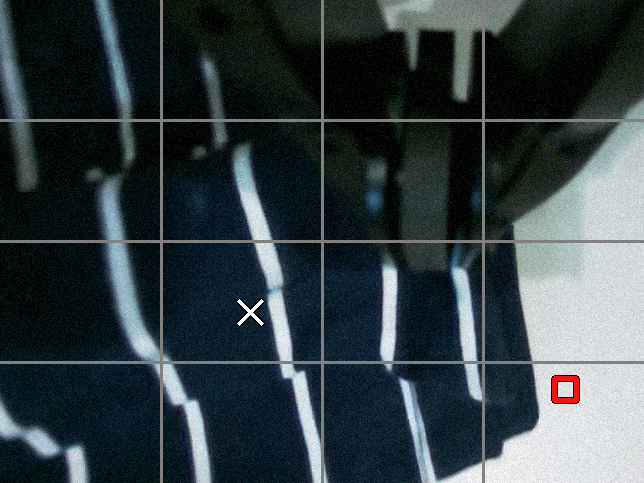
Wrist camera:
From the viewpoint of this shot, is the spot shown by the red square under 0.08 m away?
no
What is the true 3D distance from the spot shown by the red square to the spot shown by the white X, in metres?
around 0.102 m
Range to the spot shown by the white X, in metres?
around 0.177 m
